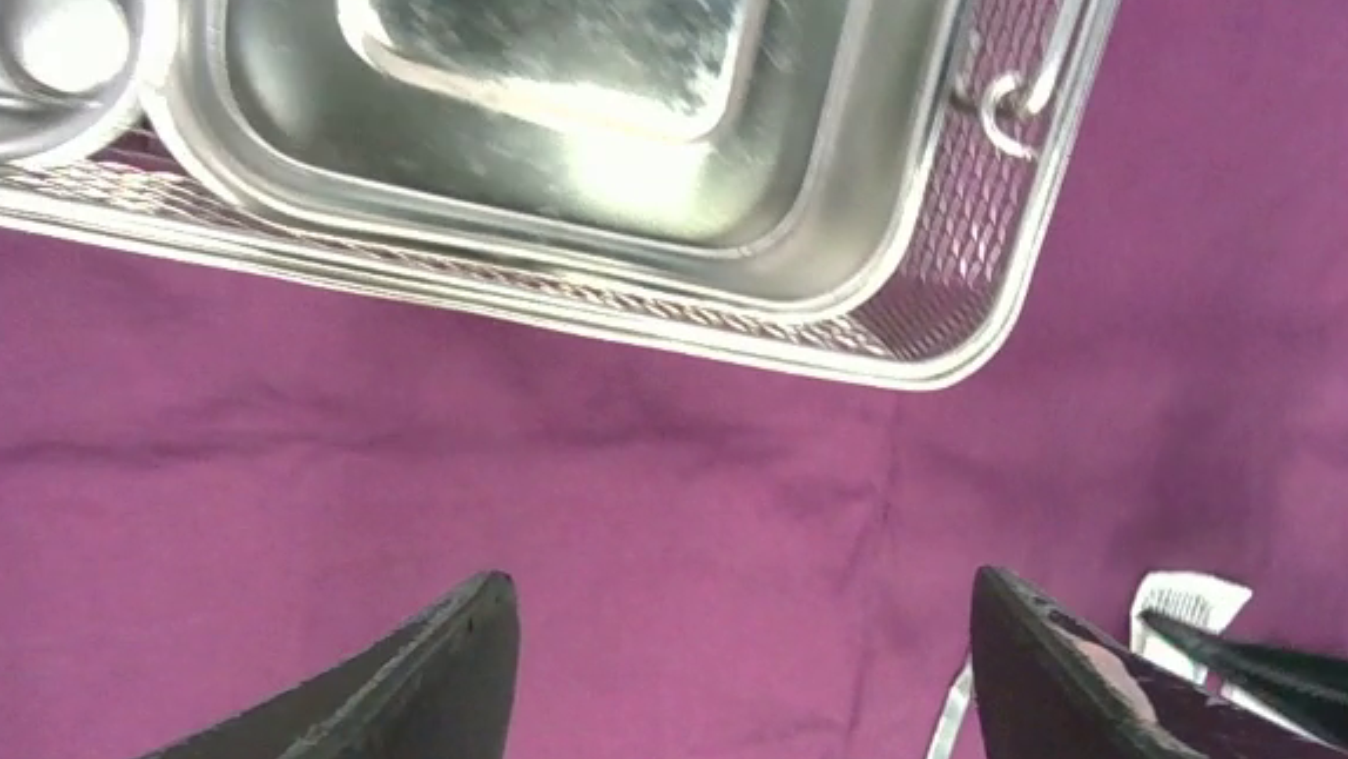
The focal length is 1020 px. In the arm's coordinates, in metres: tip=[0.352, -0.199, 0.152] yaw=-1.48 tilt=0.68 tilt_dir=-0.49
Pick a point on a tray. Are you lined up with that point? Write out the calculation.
Tray: at (755, 217)
Where the gripper would land if lowered straight down: (534, 384)
Error right in the image ~ 0.061 m
Error up in the image ~ 0.042 m
Image right, in the arm's axes = (cos(yaw), sin(yaw)) = (cos(-1.48), sin(-1.48)) = (0.091, -0.996)
Image up, in the arm's axes = (-sin(yaw), cos(yaw)) = (0.996, 0.091)
Move = error right * image right + error up * image up = 0.061 * (0.091, -0.996) + 0.042 * (0.996, 0.091) = (0.047, -0.057) m
Goal = tip + move = (0.352, -0.199) + (0.047, -0.057) = (0.399, -0.256) m
Length of the move = sqrt(0.047**2 + (-0.057)**2) = 0.074 m
Lined up (within 0.02 m)? 0.074 >= 0.02, so no
